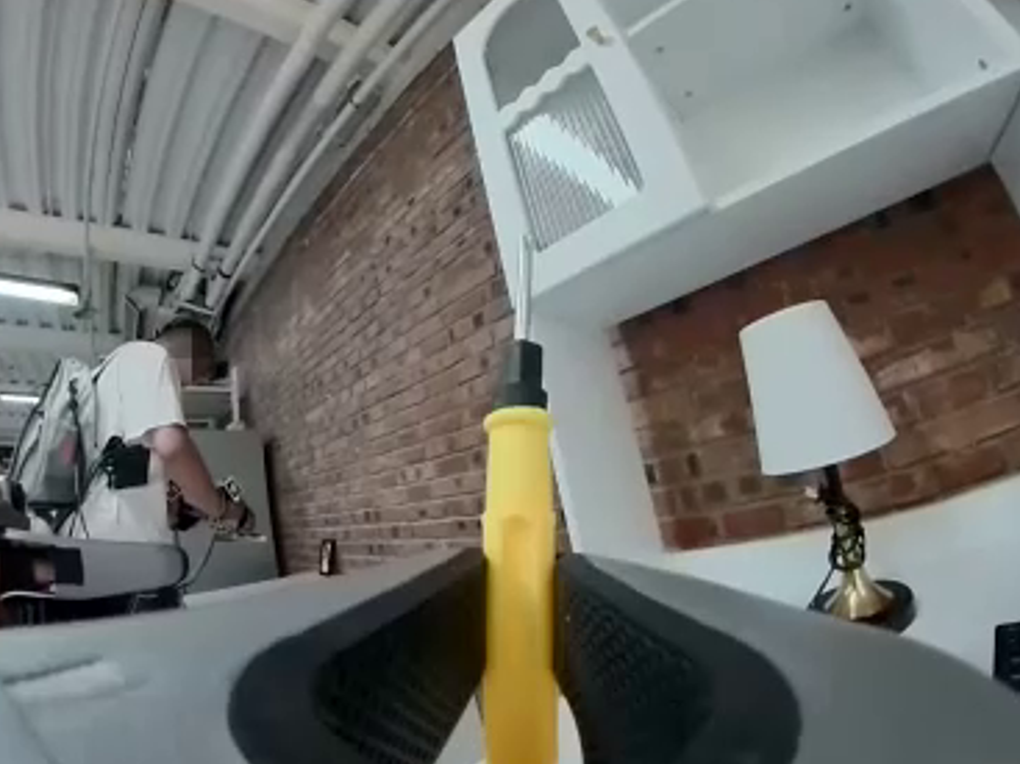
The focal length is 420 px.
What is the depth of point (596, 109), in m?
0.541
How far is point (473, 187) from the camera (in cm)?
117.9
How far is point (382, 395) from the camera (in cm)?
140.1
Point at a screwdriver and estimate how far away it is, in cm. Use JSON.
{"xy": [521, 479], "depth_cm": 11.5}
